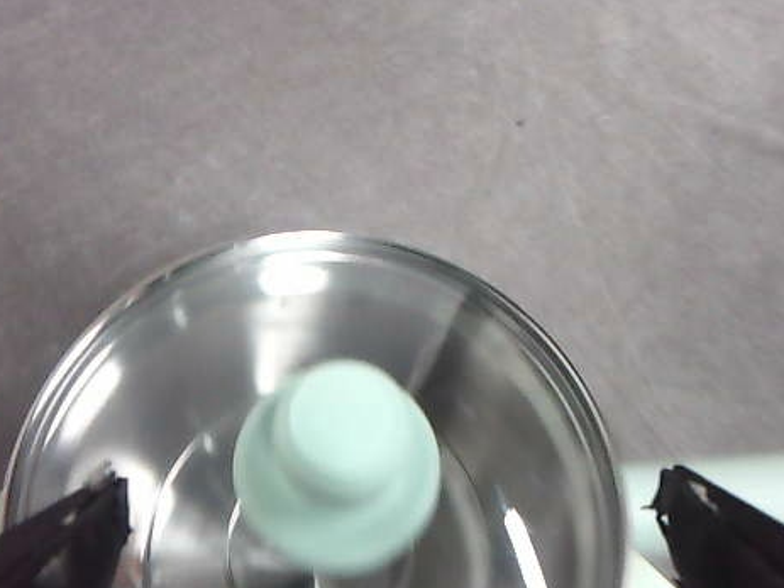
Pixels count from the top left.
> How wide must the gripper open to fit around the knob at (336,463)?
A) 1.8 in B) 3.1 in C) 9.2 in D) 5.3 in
A
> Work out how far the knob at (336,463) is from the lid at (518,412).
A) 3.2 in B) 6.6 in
A
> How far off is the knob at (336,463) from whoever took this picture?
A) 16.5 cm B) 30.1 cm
A
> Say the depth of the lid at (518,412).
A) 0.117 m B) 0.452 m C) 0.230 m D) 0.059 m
C
